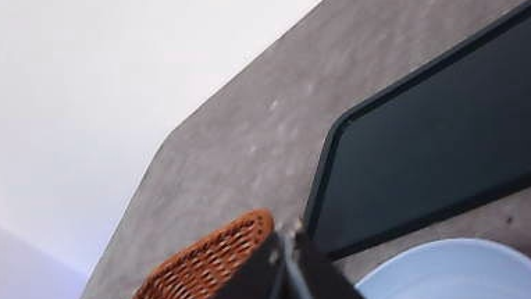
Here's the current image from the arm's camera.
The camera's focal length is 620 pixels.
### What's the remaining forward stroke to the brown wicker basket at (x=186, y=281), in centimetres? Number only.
34.9

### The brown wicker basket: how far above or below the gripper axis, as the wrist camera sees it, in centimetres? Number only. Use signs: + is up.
-24.6

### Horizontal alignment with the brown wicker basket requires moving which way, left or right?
left

